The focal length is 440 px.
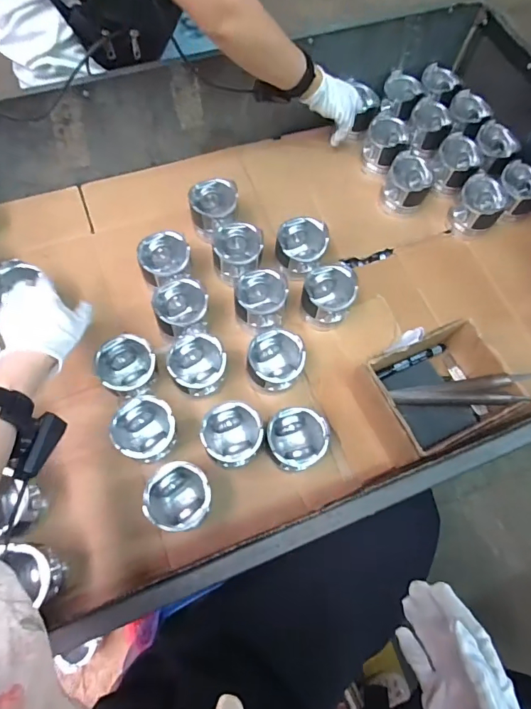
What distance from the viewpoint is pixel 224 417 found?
609 mm

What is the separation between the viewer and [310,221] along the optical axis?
28.41 inches

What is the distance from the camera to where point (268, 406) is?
69.9 centimetres

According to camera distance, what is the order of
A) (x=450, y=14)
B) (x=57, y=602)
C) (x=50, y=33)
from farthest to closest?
(x=450, y=14), (x=50, y=33), (x=57, y=602)

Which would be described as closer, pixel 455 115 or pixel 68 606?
pixel 68 606

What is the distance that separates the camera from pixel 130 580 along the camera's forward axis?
1.868 feet

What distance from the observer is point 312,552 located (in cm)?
53.4

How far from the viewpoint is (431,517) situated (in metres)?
0.623

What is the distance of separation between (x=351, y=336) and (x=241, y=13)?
485mm

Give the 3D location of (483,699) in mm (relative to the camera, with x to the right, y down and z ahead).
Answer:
(159, 252, 322)

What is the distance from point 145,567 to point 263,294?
1.425ft

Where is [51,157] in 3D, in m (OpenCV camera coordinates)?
(-0.368, -0.338, 0.742)

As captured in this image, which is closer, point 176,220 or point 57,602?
point 57,602

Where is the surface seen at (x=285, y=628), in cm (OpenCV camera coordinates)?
(2.3, 31.5, 50.4)

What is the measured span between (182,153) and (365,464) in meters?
0.661

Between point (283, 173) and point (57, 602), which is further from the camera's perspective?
point (283, 173)

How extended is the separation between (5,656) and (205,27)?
27.00 inches

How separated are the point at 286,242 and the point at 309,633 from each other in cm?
56.8

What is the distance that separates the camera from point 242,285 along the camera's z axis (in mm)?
685

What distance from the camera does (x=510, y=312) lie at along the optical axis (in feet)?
2.559

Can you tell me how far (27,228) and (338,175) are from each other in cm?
58.4

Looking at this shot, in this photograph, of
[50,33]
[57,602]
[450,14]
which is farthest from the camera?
[450,14]

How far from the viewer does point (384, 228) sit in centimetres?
81.4
